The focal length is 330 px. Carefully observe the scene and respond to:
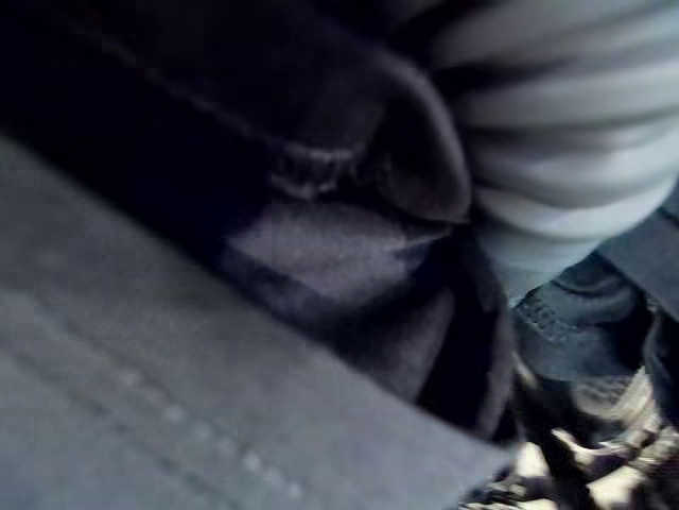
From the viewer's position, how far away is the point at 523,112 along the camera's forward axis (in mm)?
67

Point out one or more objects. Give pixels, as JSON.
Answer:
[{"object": "dark cloth", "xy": [319, 139]}]

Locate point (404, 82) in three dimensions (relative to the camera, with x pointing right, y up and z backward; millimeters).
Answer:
(11, 35, -61)

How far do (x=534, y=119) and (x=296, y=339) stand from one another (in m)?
0.065

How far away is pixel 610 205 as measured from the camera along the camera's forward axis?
0.083m

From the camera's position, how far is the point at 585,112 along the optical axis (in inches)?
2.50

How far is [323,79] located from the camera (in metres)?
0.061

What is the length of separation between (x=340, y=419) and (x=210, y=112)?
0.072 m

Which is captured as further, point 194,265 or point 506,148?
point 506,148

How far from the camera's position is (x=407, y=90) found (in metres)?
0.066

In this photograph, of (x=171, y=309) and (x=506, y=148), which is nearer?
(x=171, y=309)

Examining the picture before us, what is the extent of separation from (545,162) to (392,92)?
0.135 feet

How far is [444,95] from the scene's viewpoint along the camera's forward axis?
0.216 ft

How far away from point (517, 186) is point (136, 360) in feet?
0.302

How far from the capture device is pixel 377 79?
2.40 inches

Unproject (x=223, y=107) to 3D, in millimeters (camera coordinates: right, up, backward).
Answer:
(-28, 39, -77)

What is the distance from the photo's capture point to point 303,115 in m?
0.082
